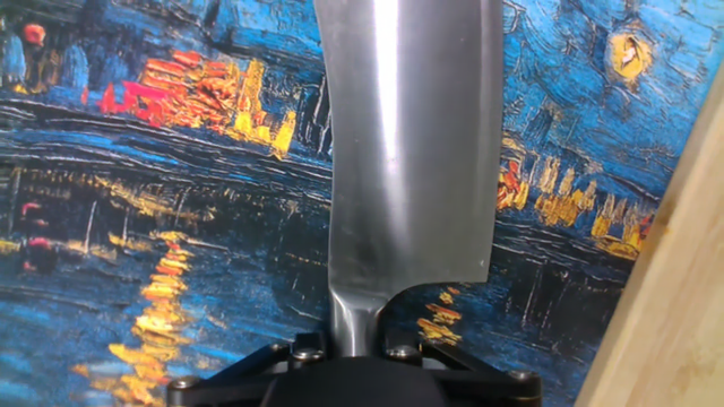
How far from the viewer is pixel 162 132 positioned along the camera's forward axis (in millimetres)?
230

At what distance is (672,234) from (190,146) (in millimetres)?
238

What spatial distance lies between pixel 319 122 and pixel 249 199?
0.162ft

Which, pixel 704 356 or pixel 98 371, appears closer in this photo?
pixel 98 371

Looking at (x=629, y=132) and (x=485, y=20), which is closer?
(x=485, y=20)

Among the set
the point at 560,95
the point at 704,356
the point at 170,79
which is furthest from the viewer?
the point at 704,356

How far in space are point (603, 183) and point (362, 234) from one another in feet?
0.413

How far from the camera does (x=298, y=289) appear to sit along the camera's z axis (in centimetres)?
25.5

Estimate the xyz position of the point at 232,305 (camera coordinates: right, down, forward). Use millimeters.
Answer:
(-66, 53, 254)

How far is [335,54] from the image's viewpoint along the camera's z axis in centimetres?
21.7

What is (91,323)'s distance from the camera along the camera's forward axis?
0.813 ft

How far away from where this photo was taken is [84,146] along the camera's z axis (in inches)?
8.96

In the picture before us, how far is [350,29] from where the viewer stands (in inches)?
8.40

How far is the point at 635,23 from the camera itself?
0.242 metres

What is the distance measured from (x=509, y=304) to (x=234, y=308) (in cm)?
14.2

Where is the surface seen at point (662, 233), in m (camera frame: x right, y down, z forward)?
(0.151, 0.017, 0.260)

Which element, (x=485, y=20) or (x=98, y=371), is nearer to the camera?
(x=485, y=20)

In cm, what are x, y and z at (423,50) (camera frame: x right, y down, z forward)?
(2.4, -6.1, 20.9)

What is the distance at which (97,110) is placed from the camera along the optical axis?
8.77 inches

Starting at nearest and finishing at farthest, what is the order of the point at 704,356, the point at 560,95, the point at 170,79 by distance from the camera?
the point at 170,79
the point at 560,95
the point at 704,356

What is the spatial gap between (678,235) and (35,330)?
1.043 feet

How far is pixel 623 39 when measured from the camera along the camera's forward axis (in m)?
0.243

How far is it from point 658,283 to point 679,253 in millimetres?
18
